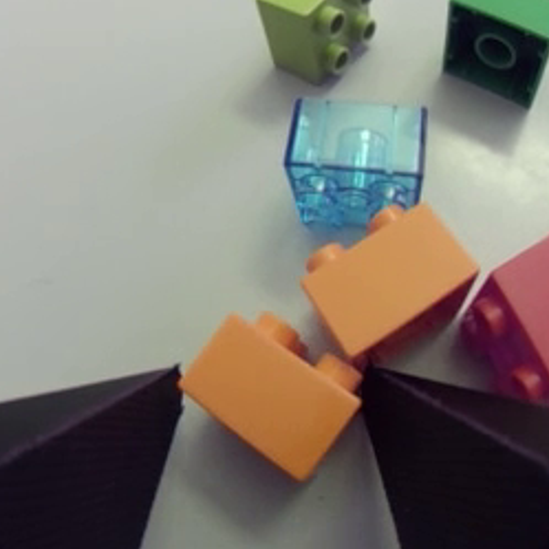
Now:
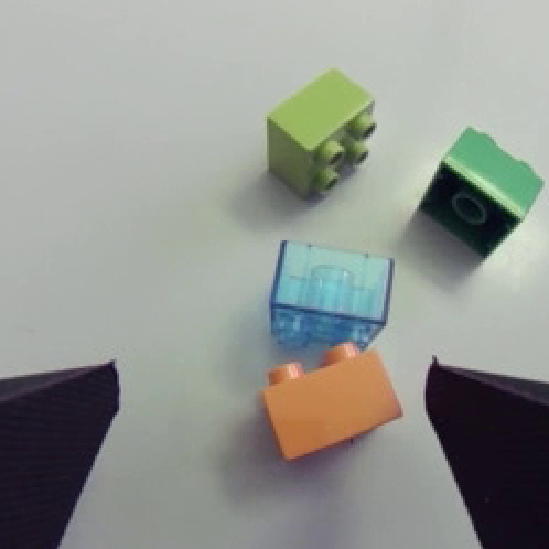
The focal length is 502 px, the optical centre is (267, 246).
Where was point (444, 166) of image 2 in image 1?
[455, 5]
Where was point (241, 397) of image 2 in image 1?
[280, 296]
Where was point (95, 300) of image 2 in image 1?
[112, 230]
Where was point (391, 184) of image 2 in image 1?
[408, 52]
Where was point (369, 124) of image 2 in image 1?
out of view
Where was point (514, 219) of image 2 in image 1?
[545, 42]
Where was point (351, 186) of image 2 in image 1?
[366, 64]
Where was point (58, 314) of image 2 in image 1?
[74, 253]
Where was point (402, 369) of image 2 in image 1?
[459, 225]
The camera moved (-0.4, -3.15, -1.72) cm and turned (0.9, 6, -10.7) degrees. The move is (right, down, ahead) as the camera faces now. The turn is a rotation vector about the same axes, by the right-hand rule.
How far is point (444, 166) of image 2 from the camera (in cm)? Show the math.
In image 1: (455, 5)
Lens distortion: too large to triangulate
Depth by eye ≈ 14.5 cm
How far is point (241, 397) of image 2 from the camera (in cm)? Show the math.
In image 1: (280, 296)
Lens distortion: too large to triangulate
Depth by eye ≈ 14.9 cm
